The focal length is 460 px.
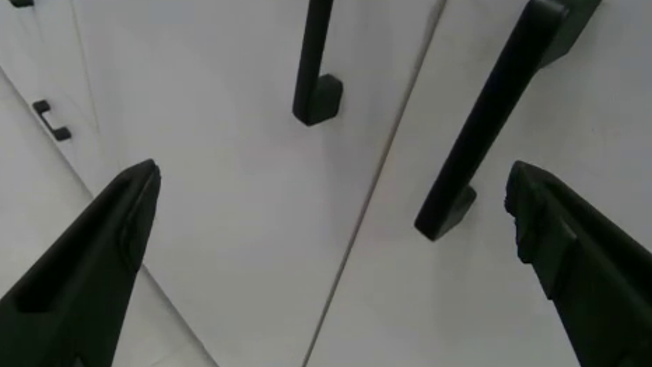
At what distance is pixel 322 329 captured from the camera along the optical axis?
0.969 ft

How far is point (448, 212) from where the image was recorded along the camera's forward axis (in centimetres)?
15.2

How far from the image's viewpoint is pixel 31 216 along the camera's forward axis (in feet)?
2.617

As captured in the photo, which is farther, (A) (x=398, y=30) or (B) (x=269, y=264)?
(B) (x=269, y=264)

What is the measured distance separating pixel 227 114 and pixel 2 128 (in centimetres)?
90.6

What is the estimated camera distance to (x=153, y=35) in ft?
1.032

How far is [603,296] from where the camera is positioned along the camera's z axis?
0.280 feet

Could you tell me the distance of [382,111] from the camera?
0.184 metres

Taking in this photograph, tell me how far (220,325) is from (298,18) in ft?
1.189

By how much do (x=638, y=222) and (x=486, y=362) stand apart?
94 mm

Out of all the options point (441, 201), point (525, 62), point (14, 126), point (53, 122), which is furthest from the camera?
point (14, 126)

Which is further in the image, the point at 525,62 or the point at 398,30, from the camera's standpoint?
the point at 398,30

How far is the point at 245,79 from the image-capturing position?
247 mm

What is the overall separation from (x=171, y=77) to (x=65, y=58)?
0.975 ft

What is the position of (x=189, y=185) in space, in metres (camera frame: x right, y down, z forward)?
(-0.115, 0.002, 0.374)

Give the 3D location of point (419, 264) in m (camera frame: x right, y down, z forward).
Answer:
(0.040, 0.035, 0.201)

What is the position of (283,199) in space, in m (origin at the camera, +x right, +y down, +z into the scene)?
(-0.026, 0.010, 0.267)

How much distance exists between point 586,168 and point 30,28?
701 mm

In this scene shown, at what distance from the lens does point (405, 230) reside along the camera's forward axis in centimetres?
19.9

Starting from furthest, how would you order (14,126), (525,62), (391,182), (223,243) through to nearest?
(14,126)
(223,243)
(391,182)
(525,62)

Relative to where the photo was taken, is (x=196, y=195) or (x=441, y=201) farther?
(x=196, y=195)

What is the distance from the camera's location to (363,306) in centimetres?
24.6

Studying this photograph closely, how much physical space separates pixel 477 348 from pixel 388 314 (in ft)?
0.167
